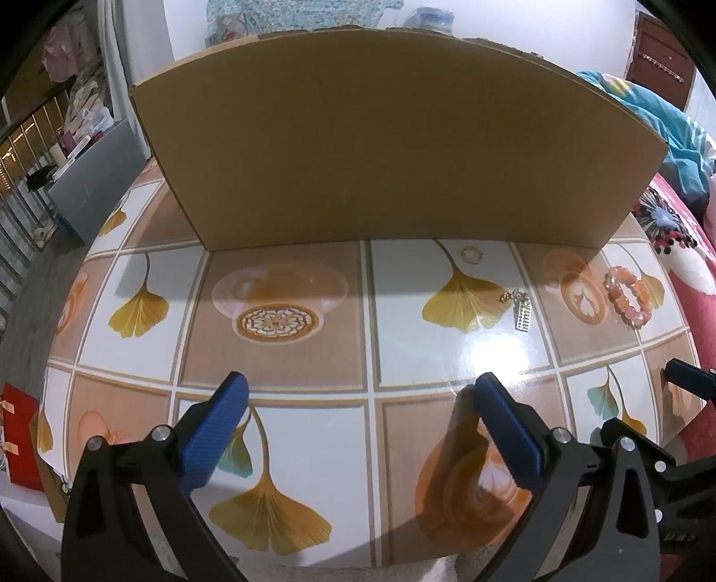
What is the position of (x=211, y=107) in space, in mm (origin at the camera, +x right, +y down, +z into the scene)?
(-58, -77, 77)

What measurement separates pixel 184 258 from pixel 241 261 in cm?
4.6

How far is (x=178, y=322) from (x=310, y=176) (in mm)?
106

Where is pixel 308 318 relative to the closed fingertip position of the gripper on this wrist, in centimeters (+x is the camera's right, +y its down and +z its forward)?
(-2.4, -2.6, 0.2)

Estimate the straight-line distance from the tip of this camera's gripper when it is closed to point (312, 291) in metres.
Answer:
0.05

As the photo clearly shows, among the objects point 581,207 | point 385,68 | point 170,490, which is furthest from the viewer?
point 581,207

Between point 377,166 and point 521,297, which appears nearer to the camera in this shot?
point 377,166

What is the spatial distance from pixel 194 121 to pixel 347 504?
0.553 feet

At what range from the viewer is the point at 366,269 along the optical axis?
147mm

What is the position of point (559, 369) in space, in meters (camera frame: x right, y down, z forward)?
(0.106, 0.036, 0.115)

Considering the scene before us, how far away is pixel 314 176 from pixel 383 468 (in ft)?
0.42

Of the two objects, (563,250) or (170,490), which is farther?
(563,250)

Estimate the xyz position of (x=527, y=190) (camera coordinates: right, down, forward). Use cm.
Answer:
(9.1, -6.0, 11.9)

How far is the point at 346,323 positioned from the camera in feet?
0.43

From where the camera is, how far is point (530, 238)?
15.4 cm

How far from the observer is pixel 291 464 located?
0.320 feet

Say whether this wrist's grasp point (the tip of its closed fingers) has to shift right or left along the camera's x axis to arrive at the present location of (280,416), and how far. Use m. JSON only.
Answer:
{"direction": "left", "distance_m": 0.033}

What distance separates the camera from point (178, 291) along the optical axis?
14.2 centimetres

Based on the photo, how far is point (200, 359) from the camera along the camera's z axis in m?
0.12

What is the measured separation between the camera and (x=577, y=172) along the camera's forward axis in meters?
0.10

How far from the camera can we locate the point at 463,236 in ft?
0.51

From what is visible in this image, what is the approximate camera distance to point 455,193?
12.5 centimetres

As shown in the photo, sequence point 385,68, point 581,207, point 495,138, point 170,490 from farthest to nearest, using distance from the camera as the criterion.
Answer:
point 581,207, point 495,138, point 385,68, point 170,490

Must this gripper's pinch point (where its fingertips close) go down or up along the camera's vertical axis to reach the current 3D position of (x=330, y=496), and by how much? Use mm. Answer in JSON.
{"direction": "down", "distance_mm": 44}

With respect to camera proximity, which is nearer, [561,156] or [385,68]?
[385,68]

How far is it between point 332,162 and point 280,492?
0.14 m
